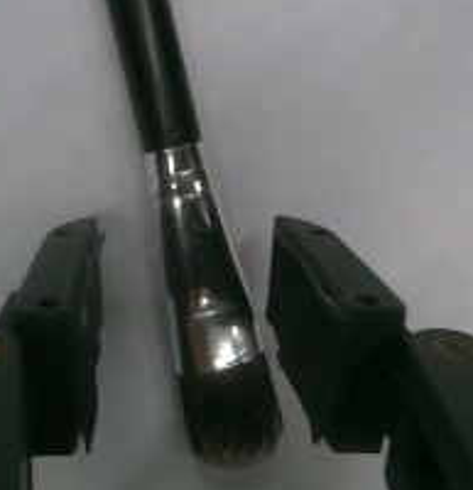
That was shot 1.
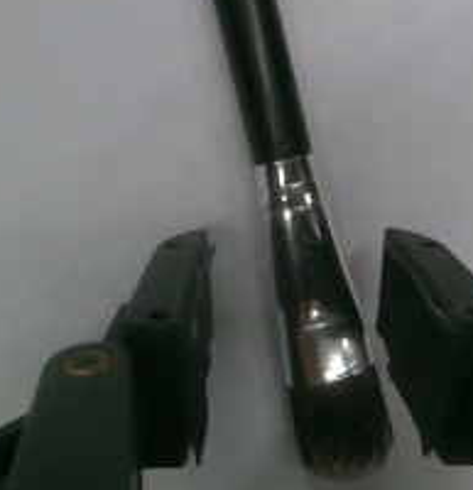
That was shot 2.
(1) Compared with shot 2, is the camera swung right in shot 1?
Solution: yes
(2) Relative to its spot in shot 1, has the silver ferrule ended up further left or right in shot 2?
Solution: right
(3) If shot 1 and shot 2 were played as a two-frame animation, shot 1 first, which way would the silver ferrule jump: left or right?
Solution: right
